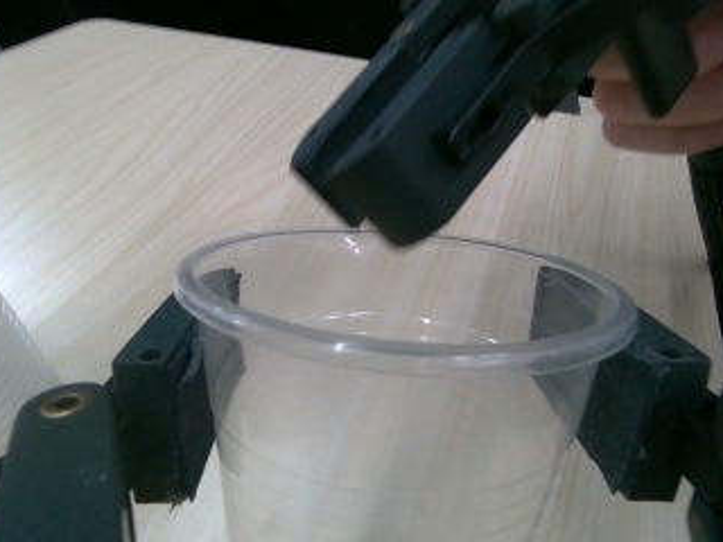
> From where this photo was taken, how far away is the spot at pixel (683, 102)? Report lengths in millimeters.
139
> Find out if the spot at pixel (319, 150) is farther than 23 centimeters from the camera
no
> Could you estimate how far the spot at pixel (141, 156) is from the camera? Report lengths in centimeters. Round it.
33
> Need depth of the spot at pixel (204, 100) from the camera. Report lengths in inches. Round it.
15
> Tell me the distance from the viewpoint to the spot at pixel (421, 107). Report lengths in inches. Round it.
3
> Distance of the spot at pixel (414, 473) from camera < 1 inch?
no
